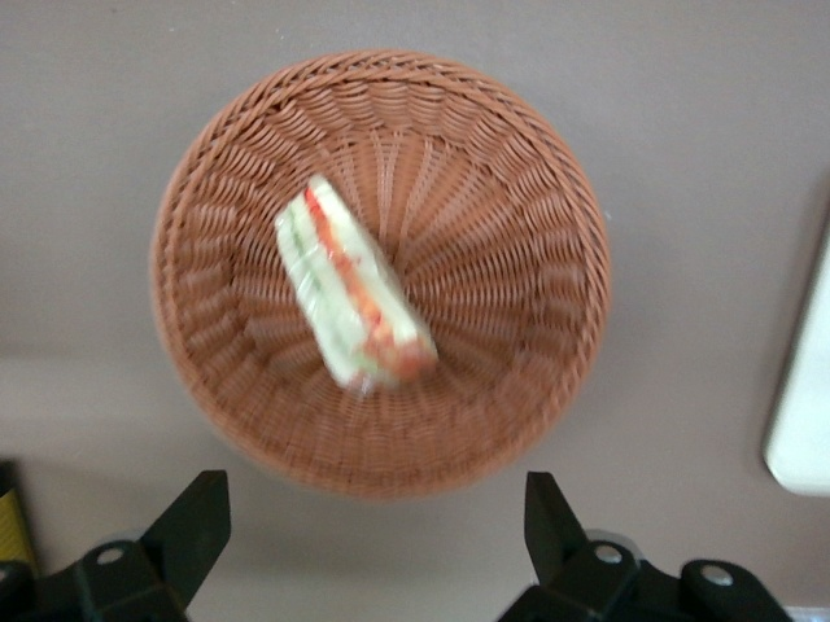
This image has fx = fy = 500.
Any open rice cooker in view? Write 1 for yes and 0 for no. 0
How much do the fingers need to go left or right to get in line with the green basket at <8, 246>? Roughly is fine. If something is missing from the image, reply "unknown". unknown
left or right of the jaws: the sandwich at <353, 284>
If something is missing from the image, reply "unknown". left
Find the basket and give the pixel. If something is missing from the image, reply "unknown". <545, 209>
